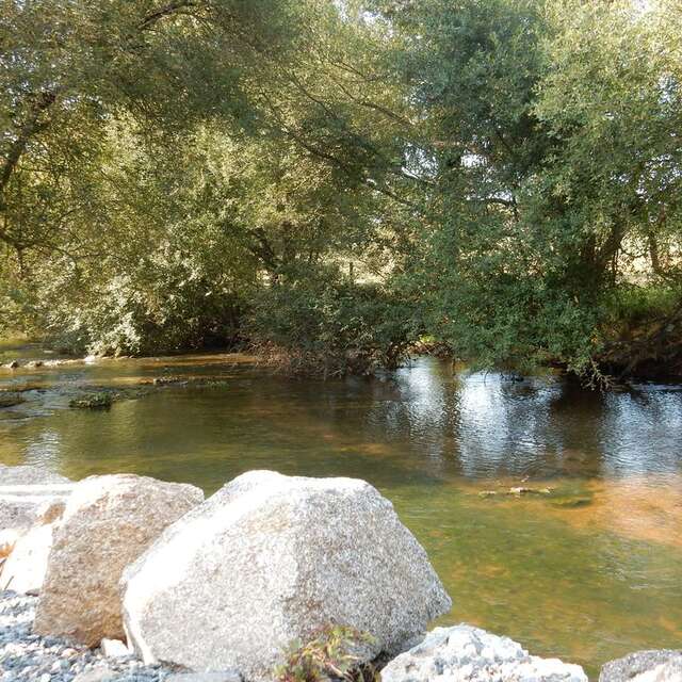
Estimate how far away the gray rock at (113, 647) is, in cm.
460.9
